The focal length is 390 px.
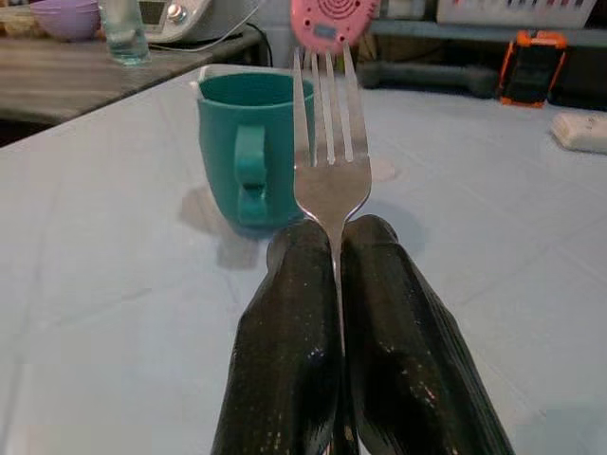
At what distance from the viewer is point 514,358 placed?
193mm

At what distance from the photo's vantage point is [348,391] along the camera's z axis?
0.07m

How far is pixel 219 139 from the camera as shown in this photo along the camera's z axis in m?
0.23

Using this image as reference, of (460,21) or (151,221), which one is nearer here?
(151,221)

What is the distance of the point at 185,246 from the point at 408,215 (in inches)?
6.65

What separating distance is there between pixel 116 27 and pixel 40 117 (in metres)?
0.28

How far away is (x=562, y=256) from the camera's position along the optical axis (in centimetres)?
26.2

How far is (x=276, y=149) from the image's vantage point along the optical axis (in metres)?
0.23

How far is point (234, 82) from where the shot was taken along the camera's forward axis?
270mm

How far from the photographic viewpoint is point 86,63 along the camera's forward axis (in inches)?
29.32

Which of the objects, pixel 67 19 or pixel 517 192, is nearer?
pixel 517 192

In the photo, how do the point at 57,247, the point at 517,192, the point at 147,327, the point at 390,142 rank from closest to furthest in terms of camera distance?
the point at 147,327, the point at 57,247, the point at 517,192, the point at 390,142

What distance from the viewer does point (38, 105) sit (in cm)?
51.5

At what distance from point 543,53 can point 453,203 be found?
1.068ft

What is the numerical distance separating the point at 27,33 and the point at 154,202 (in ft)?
3.11

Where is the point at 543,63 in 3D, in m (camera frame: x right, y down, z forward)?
(0.312, -0.205, 0.500)

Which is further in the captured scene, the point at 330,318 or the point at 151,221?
the point at 151,221

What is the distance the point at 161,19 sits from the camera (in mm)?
813

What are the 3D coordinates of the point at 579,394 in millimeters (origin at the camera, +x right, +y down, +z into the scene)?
(127, 80, 177)

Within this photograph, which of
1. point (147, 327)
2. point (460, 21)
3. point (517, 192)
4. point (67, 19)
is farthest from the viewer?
point (67, 19)

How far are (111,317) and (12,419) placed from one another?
0.06m

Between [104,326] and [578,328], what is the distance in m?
0.26

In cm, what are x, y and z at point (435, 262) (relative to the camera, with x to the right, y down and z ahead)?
(8.7, 2.7, 25.4)
